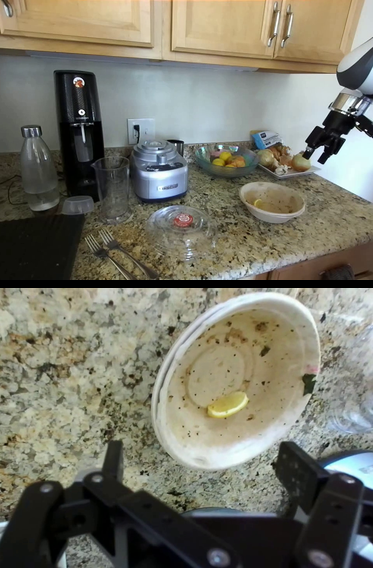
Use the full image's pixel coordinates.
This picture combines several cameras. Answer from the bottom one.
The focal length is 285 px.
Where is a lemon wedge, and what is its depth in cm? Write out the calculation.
Pixel: (227, 404)
Opposite edges: (207, 414), (247, 397)
Span in pixels = √((247 − 207)² + (414 − 397)²) = 43 px
Actual span ≈ 5.7 cm
Distance = focal length × actual span ÷ span in pixels = 285 × 5.7 ÷ 43 = 37.8 cm
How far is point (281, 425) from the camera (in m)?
0.373
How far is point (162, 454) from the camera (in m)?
0.411
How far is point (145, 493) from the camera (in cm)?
9.9
